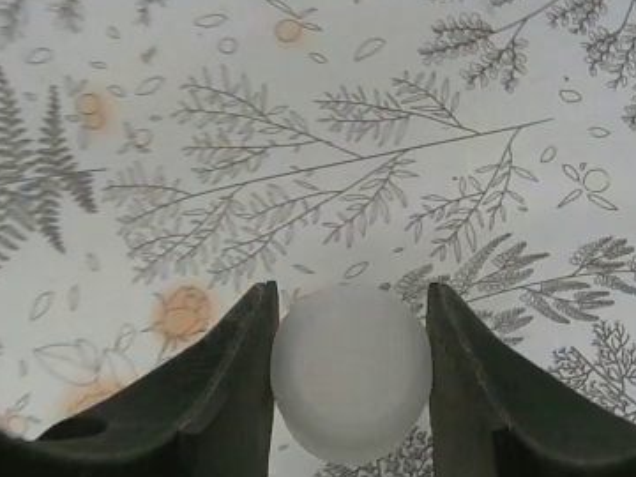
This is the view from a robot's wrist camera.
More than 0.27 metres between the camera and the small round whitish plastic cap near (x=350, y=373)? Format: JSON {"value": false}
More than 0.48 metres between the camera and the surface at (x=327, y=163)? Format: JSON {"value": false}
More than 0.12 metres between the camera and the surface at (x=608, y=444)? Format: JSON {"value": false}
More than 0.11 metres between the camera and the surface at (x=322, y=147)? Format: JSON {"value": true}
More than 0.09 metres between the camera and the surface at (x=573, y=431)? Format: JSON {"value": false}
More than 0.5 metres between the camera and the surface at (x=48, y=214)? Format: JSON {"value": false}
